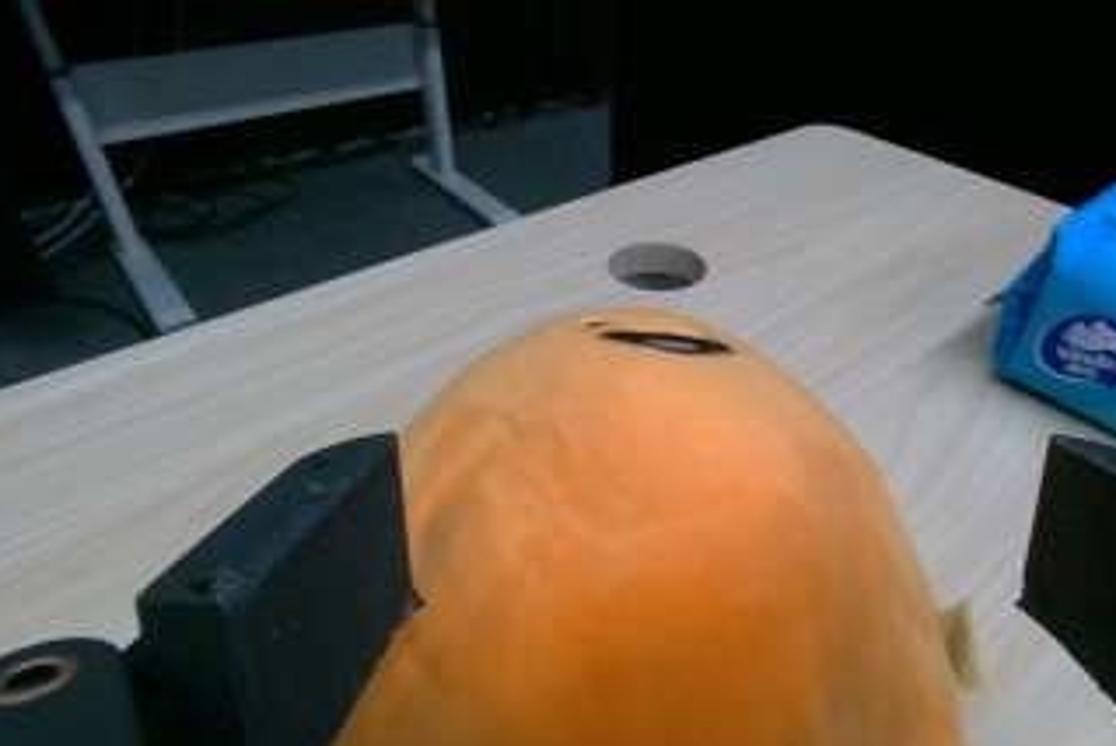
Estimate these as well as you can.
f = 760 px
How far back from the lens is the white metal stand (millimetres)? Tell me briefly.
The range from the camera to the white metal stand is 1503 millimeters.
